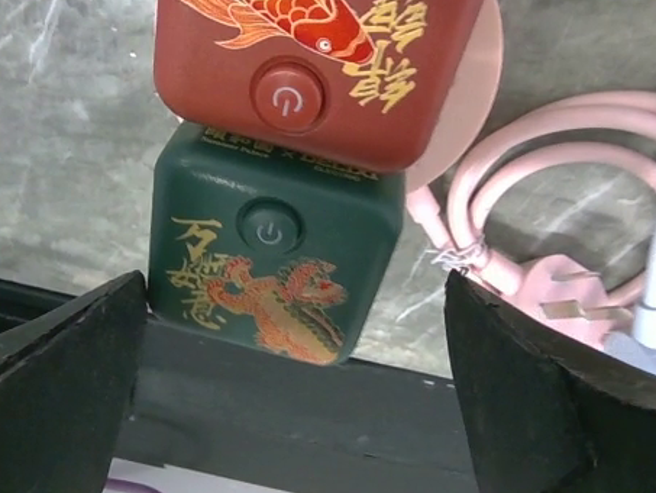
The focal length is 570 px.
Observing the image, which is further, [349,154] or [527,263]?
[527,263]

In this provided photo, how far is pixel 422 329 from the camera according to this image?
0.260 meters

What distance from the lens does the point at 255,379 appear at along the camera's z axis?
0.961 feet

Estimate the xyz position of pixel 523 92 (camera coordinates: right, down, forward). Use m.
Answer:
(0.065, -0.051, 0.188)

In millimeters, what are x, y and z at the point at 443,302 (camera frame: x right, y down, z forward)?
(50, 24, 248)

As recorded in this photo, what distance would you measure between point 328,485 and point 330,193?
0.264m

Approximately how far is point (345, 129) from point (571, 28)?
0.351 feet

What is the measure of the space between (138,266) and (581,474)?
222 mm

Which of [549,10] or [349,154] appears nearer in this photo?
[349,154]

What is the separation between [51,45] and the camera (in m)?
0.200

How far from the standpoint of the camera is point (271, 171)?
0.119m

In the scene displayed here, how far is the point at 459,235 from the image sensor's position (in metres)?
0.210

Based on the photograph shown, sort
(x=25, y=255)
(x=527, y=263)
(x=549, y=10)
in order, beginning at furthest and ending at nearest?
(x=25, y=255)
(x=527, y=263)
(x=549, y=10)

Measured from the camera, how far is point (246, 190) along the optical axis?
0.121 metres

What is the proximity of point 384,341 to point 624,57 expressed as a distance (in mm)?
153

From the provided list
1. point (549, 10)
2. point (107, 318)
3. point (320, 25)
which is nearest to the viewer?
point (320, 25)

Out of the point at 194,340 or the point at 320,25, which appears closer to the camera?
the point at 320,25

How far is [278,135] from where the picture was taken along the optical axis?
0.111 metres

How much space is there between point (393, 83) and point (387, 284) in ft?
0.501

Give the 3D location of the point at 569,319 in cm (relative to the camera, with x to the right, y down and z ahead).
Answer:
(8.5, 2.6, 20.4)

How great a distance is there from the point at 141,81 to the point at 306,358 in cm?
12.1

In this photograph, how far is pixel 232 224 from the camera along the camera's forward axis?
0.126 meters

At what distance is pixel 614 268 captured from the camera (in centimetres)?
22.6
